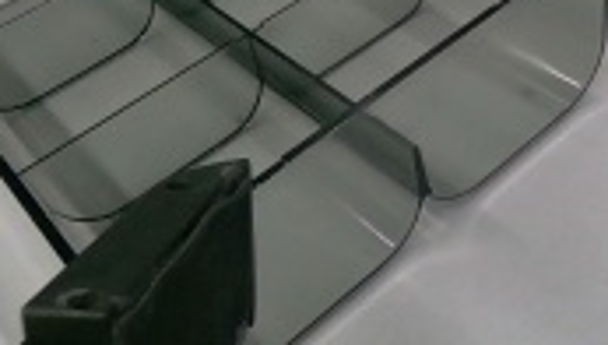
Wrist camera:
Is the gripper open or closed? It cannot be determined whether the gripper is open or closed, as only one dark part of it appears to be visible.
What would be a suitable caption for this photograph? Translucent grey compartments beside a dark gripper finger
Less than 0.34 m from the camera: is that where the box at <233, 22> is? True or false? True.
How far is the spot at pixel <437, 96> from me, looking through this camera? 0.146 m.
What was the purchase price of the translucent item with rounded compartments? The purchase price cannot be determined from the photograph.
